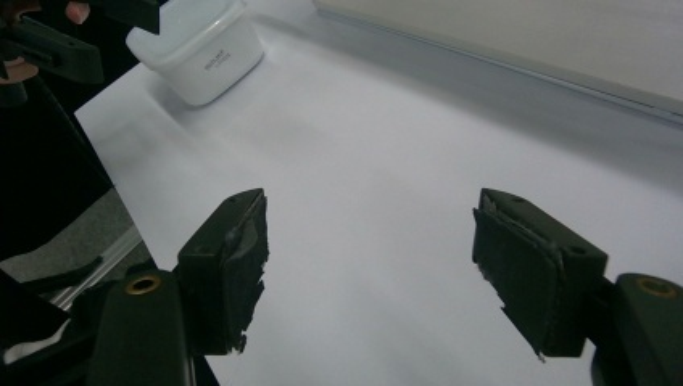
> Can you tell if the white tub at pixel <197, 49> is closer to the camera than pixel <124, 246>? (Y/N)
Y
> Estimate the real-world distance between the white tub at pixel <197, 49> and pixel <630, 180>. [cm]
35.4 cm
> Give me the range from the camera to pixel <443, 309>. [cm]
19.4 cm
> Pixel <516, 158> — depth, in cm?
22.7 cm
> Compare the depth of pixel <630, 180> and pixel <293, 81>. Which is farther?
pixel <293, 81>
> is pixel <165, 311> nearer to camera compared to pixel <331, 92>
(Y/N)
Y
